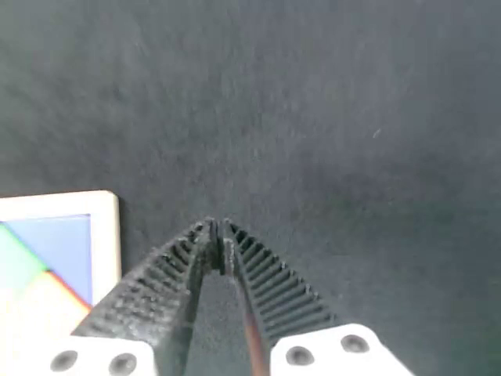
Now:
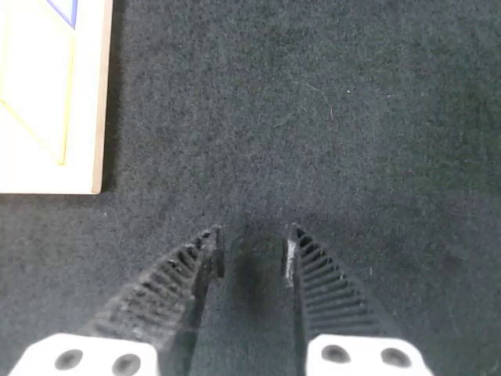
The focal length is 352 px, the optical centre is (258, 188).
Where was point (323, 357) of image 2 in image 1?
on the gripper
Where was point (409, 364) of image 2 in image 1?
on the gripper
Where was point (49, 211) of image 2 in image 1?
out of view
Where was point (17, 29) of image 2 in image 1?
[50, 308]
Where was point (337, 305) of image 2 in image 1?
on the gripper
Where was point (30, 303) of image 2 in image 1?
out of view
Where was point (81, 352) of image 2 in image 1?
on the gripper
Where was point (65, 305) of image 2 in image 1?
out of view
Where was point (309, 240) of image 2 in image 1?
on the gripper
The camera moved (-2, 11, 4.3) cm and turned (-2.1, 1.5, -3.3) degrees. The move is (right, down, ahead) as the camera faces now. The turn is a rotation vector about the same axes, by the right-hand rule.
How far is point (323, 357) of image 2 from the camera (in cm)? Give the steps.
Match in image 1: it moves with the camera, so can't triangulate
Depth by eye ≈ 7.2 cm
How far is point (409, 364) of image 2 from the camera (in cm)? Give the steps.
Match in image 1: it moves with the camera, so can't triangulate
Depth by eye ≈ 7.1 cm
